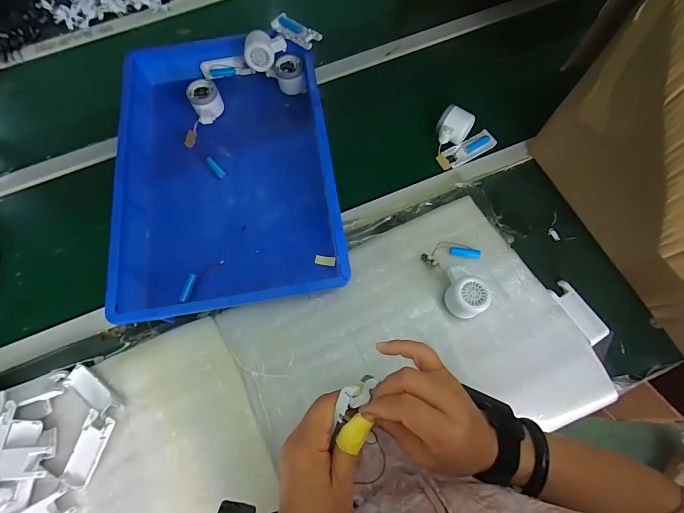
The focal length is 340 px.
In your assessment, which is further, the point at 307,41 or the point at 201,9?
the point at 201,9

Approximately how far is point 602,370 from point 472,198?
333 millimetres

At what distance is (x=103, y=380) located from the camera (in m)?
0.53

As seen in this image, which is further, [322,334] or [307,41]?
[307,41]

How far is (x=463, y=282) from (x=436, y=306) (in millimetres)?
62

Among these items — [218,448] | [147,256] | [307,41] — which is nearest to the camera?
[218,448]

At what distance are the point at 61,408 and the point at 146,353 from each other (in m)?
0.14

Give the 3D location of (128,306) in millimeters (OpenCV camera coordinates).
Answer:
(-326, 76, 527)

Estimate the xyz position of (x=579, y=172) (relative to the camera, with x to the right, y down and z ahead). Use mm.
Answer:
(384, -135, 558)

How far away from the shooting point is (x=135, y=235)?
1.881 feet

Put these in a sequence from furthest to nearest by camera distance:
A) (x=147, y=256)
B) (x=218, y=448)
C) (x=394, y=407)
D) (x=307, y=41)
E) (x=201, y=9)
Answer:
(x=201, y=9) > (x=307, y=41) > (x=147, y=256) > (x=218, y=448) > (x=394, y=407)

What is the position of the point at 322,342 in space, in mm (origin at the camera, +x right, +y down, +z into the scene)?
(-32, 137, 549)

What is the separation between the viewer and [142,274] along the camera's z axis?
56.9 centimetres

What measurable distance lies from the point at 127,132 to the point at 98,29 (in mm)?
411

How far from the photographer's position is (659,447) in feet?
3.71

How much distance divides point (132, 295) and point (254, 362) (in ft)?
0.72

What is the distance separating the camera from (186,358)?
52.7cm

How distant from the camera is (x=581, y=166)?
21.63 inches

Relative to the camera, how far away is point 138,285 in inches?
21.94

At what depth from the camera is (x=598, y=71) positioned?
0.46 metres

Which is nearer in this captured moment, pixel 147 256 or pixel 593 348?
pixel 593 348

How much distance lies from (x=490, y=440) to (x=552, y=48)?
0.87 m

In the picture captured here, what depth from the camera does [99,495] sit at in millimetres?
484
